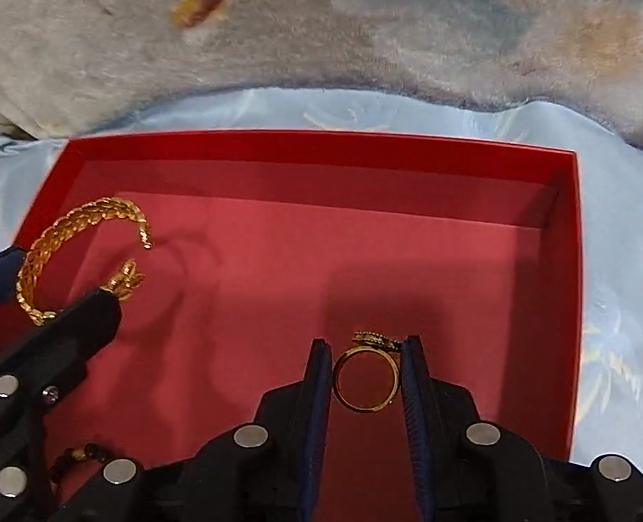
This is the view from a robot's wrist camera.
<question>Quick one: depth of the spot at pixel <63, 468>? Answer in a sentence.</question>
<answer>The depth of the spot at pixel <63, 468> is 0.166 m.</answer>
<question>Where along the depth axis is the spot at pixel <358, 453>, counting from the camera? Answer in a sentence.</question>
<answer>The spot at pixel <358, 453> sits 0.144 m from the camera.</answer>
<question>Say whether the spot at pixel <627, 105> is located less than 0.1 m from the camera that shot this. Write 1 for yes and 0 for no.</question>
<answer>0</answer>
<question>Taking 0.2 m as the threshold, is the spot at pixel <470, 279> beyond it from the camera? Write 1 for yes and 0 for no.</question>
<answer>0</answer>
<question>The spot at pixel <463, 318> is less than 0.3 m from camera, true? Write 1 for yes and 0 for no.</question>
<answer>1</answer>
<question>Guess how far the spot at pixel <222, 246> is from the lens. Answer in a sentence.</question>
<answer>The camera sees the spot at pixel <222, 246> at a depth of 0.198 m.</answer>
